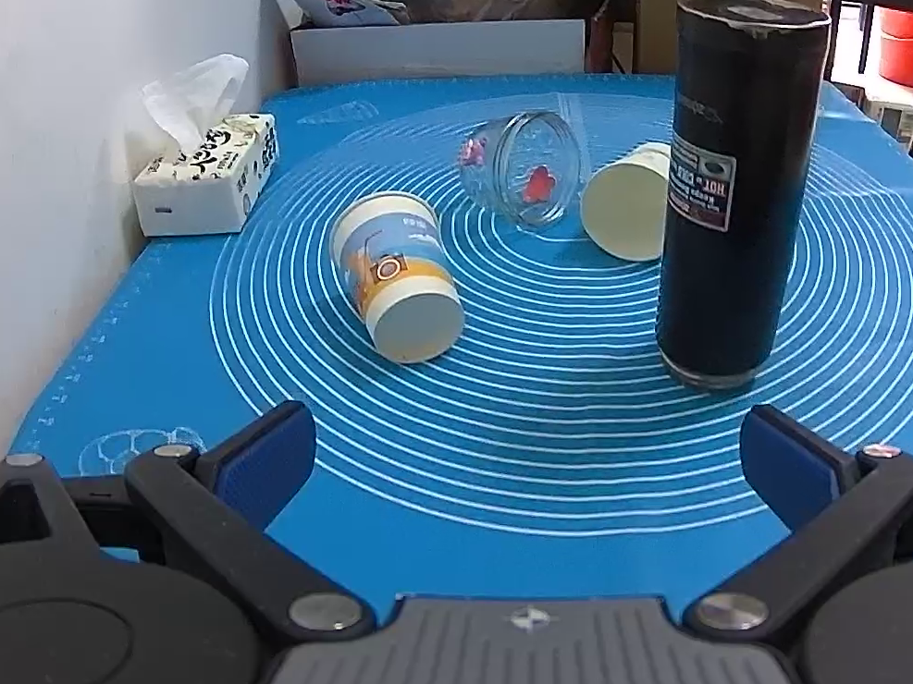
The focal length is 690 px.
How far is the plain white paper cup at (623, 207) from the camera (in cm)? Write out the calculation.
True size ≈ 7.2 cm
Opposite edges: (621, 259), (626, 155)
Size in pixels = √((626 − 621)² + (259 − 155)²) = 104 px
Depth = focal length × true size / size in pixels = 690 × 7.2 / 104 = 47.8 cm
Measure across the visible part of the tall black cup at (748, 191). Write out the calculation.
True size ≈ 6.3 cm
Opposite edges: (668, 186), (803, 195)
Size in pixels = √((803 − 668)² + (195 − 186)²) = 135 px
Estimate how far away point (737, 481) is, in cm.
30.7
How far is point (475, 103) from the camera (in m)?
0.73
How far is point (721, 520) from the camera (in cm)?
28.7
